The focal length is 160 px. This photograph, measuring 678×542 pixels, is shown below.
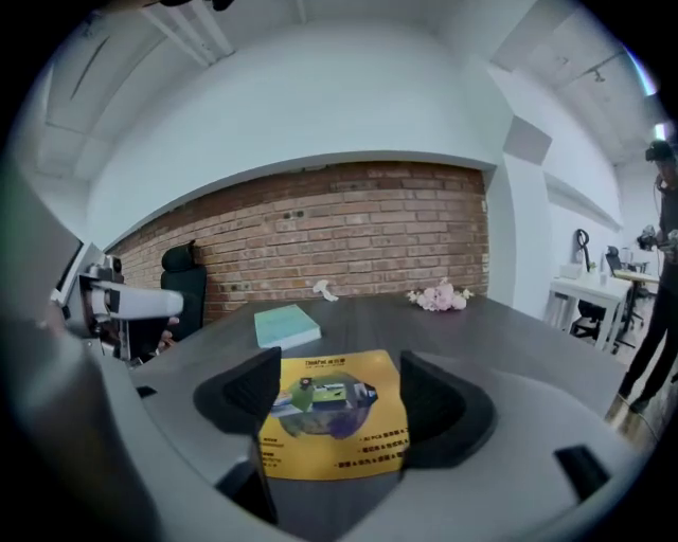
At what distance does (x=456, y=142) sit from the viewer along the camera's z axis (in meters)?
0.554

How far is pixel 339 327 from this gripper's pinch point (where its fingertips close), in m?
0.411

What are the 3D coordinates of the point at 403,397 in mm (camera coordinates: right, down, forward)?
(38, 75, 77)

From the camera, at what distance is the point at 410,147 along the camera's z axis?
576 millimetres

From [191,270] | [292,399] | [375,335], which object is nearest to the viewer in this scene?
[292,399]

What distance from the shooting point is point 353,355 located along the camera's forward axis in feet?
1.154

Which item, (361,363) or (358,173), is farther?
(358,173)

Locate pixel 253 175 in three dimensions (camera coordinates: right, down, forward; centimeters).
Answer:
(-43.4, -48.7, 67.3)

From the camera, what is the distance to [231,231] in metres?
0.798

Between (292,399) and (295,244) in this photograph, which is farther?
(295,244)

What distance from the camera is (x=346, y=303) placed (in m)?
0.720

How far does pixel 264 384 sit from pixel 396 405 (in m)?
0.246

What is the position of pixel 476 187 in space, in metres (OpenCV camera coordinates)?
(0.799, -0.495, 0.704)

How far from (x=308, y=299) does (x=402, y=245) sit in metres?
0.558

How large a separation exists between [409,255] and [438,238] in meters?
0.189

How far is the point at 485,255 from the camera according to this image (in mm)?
761

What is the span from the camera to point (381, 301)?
0.698m

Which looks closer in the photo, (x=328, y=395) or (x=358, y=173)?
(x=328, y=395)

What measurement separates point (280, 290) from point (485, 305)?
37.88 inches

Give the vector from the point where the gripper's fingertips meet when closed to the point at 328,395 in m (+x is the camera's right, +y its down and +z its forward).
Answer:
(-0.013, 0.165, 0.134)

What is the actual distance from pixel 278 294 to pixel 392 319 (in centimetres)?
60.9

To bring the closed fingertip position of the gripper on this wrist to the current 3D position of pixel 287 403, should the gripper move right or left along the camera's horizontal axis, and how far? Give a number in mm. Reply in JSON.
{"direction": "left", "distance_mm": 83}

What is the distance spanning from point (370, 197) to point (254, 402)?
0.835 m

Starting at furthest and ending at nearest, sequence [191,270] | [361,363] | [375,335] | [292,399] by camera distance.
[191,270] → [375,335] → [361,363] → [292,399]

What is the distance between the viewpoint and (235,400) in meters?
0.045

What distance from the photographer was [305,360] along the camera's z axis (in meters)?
0.342

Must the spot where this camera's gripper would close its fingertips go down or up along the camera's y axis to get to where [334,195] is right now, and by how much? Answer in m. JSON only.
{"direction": "up", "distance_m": 0.437}
